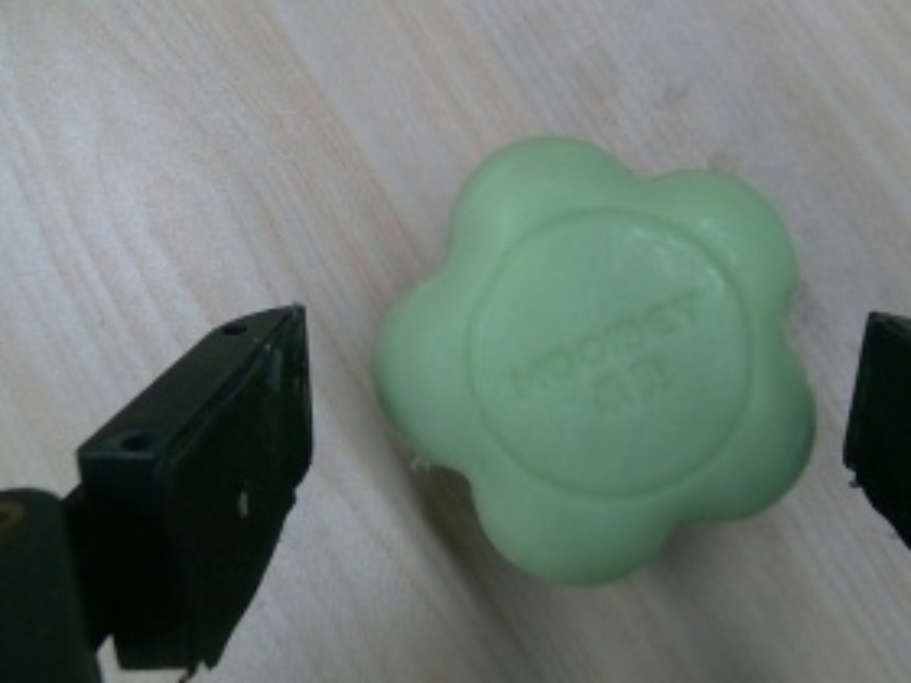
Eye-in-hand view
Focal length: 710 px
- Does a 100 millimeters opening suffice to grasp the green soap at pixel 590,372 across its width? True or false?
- True
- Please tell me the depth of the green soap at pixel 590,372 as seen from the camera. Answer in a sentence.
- The z-distance from the camera to the green soap at pixel 590,372 is 0.096 meters.
